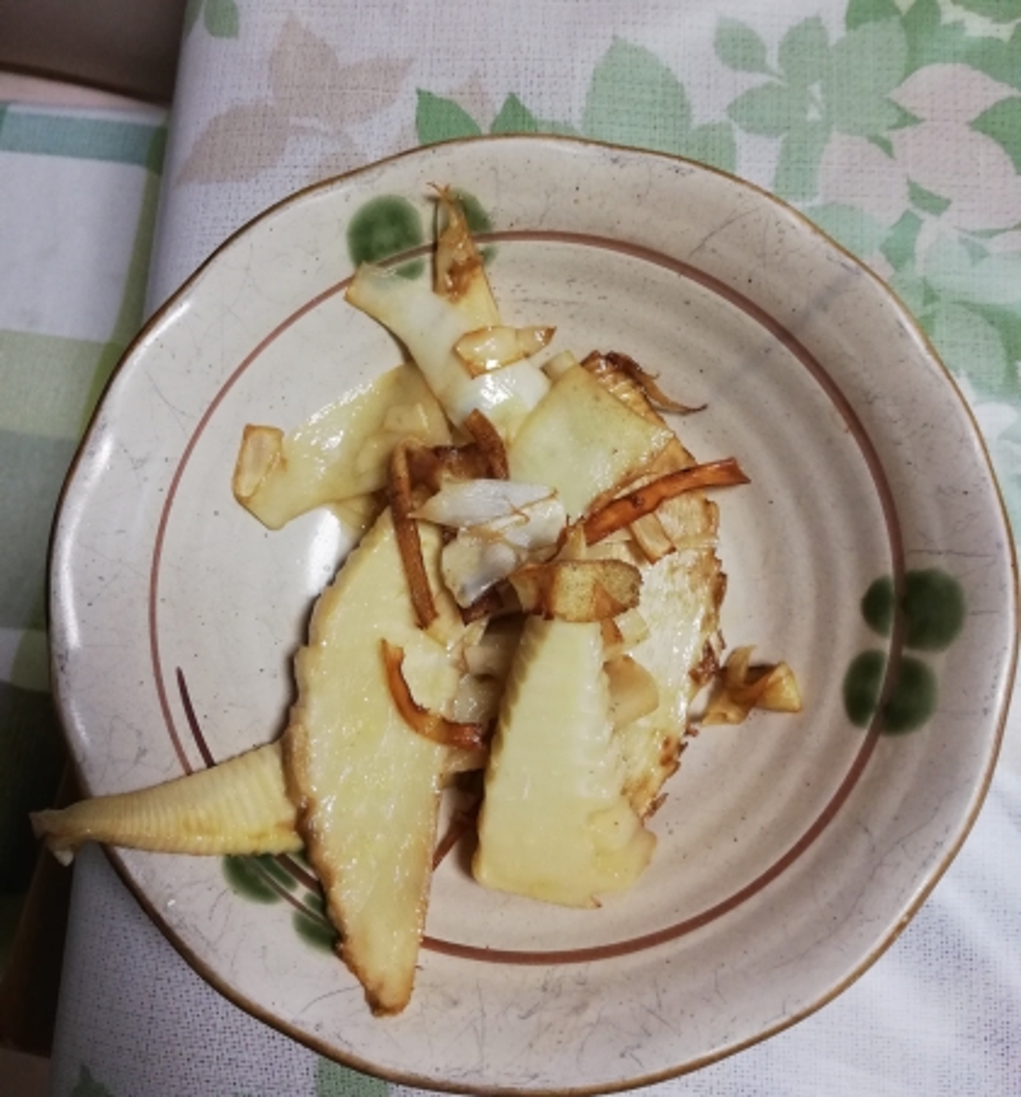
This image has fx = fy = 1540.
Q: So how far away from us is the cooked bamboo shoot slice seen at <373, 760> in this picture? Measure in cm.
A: 33
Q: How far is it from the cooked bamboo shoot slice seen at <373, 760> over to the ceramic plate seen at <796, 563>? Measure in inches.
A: 4
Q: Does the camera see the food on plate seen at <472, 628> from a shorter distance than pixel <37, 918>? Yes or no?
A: yes
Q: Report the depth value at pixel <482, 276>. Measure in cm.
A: 34
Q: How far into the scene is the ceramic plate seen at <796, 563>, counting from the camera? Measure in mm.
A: 355
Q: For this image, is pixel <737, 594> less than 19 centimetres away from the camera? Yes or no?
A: no
